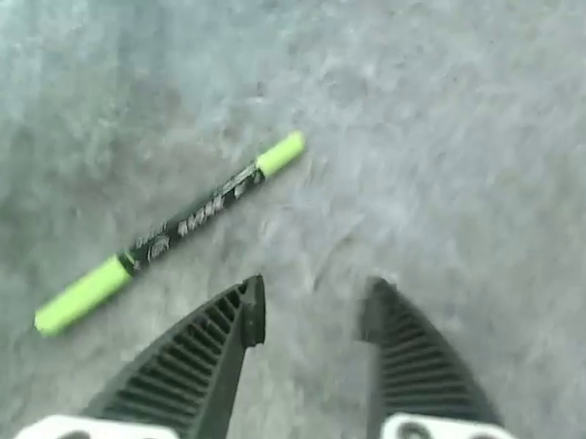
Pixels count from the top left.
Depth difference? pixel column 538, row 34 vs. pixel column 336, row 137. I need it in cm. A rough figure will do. about 3 cm
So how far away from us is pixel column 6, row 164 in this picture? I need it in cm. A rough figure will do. about 19 cm
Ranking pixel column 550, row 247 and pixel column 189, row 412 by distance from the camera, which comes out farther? pixel column 550, row 247
